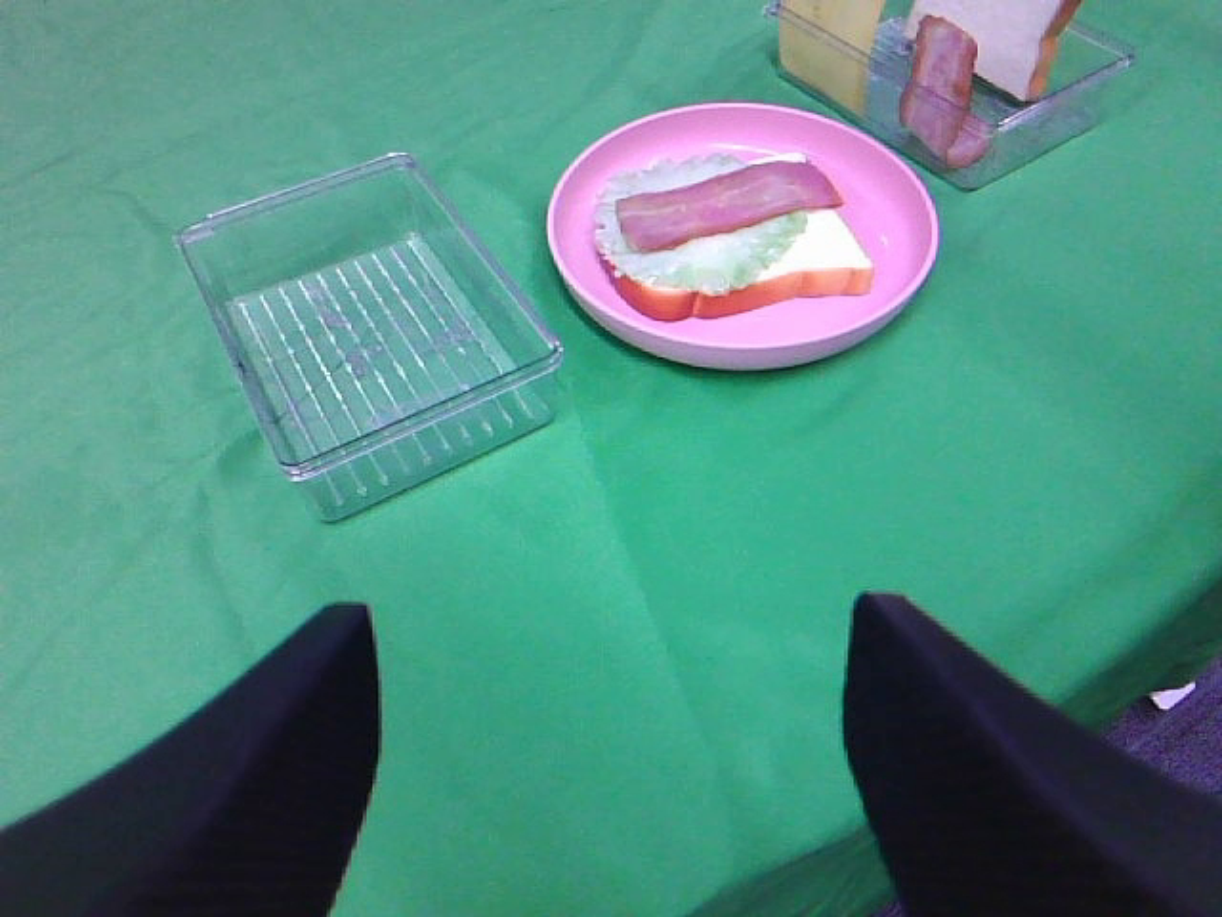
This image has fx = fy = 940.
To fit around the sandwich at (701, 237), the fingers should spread 135 millimetres.
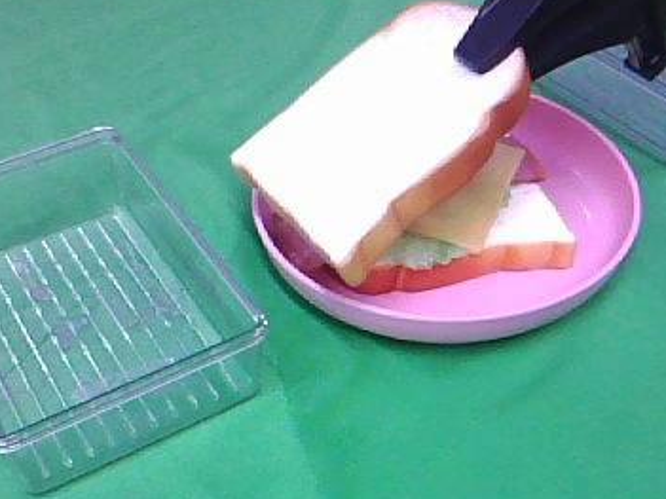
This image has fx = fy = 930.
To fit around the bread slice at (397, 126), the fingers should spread 108 millimetres.
